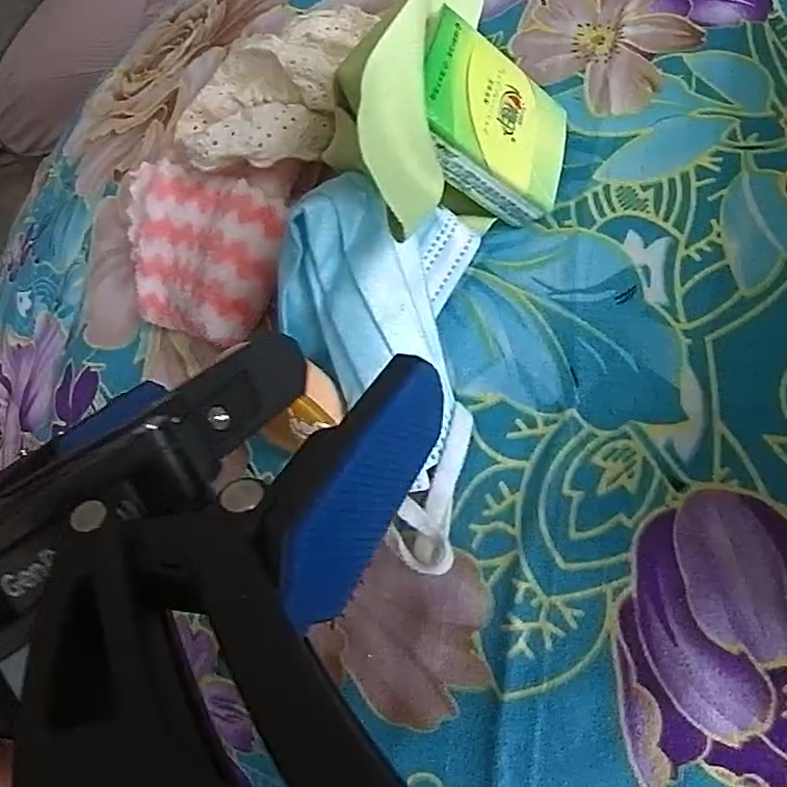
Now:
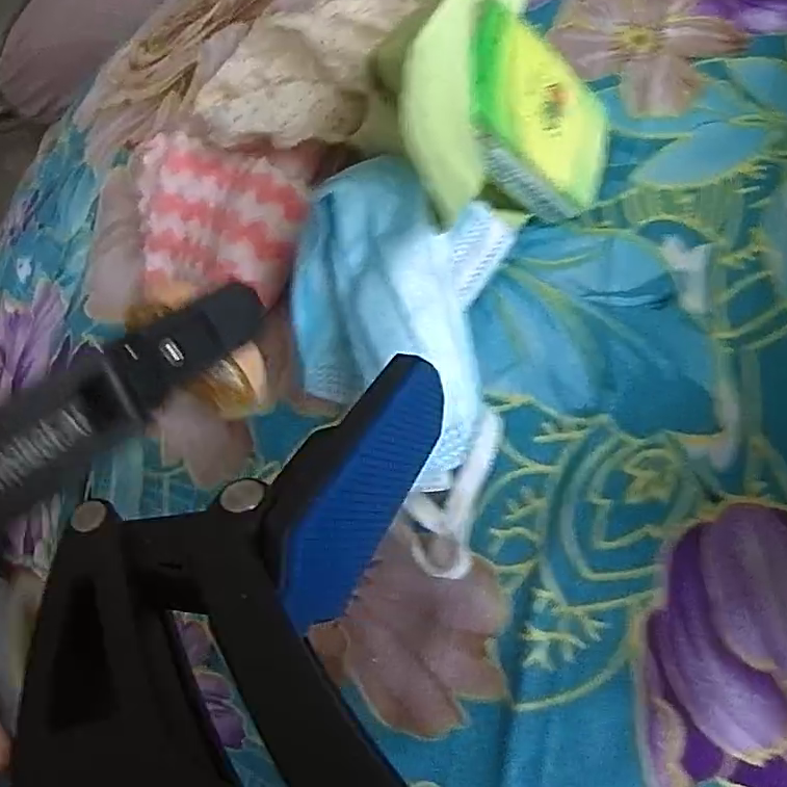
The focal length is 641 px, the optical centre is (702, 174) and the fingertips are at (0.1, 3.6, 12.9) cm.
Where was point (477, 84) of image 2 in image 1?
[433, 95]
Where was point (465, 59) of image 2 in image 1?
[419, 72]
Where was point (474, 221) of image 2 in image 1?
[441, 228]
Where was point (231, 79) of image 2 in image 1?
[209, 104]
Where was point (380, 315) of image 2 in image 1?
[356, 325]
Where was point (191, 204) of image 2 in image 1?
[178, 228]
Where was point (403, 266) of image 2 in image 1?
[373, 277]
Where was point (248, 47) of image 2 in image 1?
[226, 71]
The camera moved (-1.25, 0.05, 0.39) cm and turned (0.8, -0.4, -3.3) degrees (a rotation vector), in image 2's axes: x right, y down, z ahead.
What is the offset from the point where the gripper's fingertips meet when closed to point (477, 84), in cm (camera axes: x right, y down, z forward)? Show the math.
In image 1: (433, 95)
Lens distortion: too large to triangulate
Depth ~ 16.7 cm
Right of the camera ~ -6.2 cm
Down from the camera ~ -2.5 cm
Offset = (right, down, depth) - fingertips = (-6.2, -2.5, 16.7) - (0.1, 3.6, 12.9) = (-6.3, -6.1, 3.8) cm
Between the fingers? no
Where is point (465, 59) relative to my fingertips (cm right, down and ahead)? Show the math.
In image 1: (419, 72)
Lens distortion: too large to triangulate
Depth ~ 15.6 cm
Right of the camera ~ -6.1 cm
Down from the camera ~ -3.0 cm
Offset = (right, down, depth) - fingertips = (-6.1, -3.0, 15.6) - (0.1, 3.6, 12.9) = (-6.2, -6.6, 2.7) cm
Between the fingers? no
